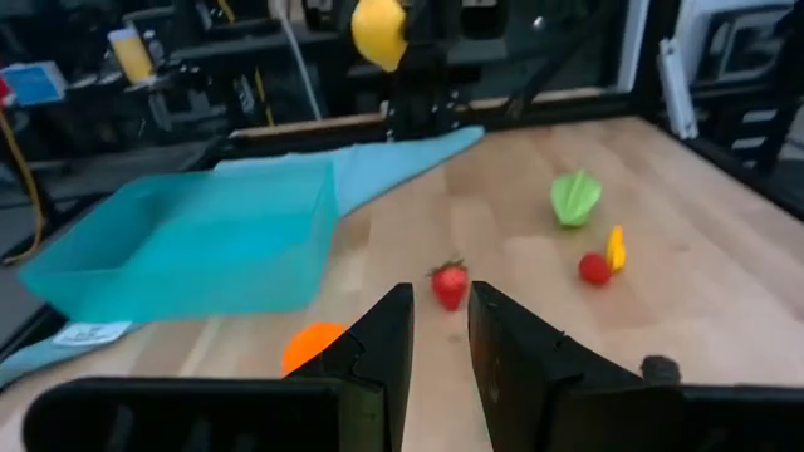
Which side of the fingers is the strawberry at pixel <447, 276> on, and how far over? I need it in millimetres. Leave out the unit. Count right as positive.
+24
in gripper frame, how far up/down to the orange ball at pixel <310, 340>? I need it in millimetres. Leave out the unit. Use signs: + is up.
-109
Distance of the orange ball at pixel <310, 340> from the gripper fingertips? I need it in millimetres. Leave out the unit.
190
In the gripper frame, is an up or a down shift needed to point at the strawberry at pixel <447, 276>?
down
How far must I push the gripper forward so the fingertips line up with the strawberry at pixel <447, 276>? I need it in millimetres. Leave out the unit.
205
